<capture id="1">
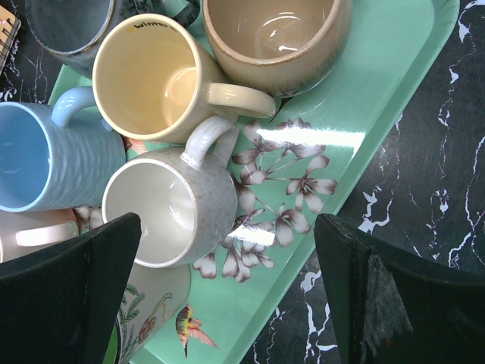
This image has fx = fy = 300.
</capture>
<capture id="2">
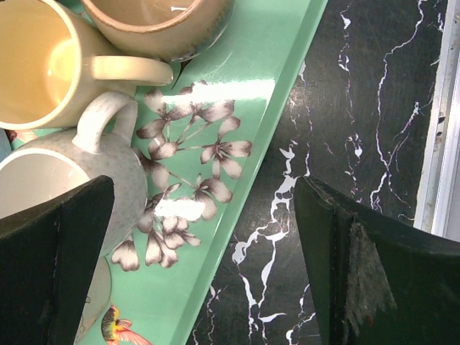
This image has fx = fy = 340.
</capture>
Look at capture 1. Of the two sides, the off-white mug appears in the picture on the left.
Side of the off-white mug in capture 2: left.
